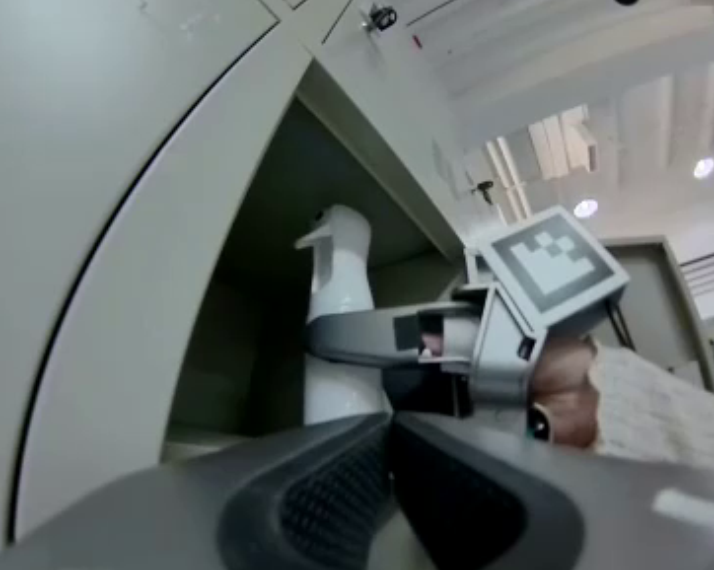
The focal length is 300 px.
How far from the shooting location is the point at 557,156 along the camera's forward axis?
3.787 m

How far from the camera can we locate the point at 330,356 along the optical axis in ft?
0.579

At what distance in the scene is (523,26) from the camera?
0.984 metres

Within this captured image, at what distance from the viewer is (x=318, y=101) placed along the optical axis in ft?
0.577

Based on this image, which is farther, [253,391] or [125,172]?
[253,391]

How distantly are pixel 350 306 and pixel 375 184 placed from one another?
0.118m

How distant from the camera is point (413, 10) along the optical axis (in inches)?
39.56

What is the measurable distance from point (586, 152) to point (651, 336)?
4.966m

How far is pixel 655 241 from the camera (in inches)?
9.78

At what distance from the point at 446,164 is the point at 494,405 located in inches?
12.15

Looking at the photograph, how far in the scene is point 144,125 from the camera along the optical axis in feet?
0.234

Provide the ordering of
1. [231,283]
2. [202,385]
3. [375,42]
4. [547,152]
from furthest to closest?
[547,152], [231,283], [202,385], [375,42]

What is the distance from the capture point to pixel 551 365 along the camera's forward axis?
13.4 cm

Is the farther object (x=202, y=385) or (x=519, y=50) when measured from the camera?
(x=519, y=50)

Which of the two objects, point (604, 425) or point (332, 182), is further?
point (332, 182)

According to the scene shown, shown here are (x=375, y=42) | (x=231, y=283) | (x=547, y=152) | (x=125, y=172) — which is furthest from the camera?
(x=547, y=152)

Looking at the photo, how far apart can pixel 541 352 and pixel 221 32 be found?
208mm

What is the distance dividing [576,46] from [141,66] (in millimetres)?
1803

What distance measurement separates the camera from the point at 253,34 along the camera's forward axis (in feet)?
0.375

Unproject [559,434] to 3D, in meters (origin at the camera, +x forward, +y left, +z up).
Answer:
(0.129, -0.105, -0.081)

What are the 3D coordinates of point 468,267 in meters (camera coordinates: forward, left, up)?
(0.302, -0.118, 0.018)

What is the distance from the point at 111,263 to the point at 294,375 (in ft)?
1.325

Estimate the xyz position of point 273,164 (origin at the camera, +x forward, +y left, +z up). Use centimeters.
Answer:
(24.7, 7.5, 10.5)
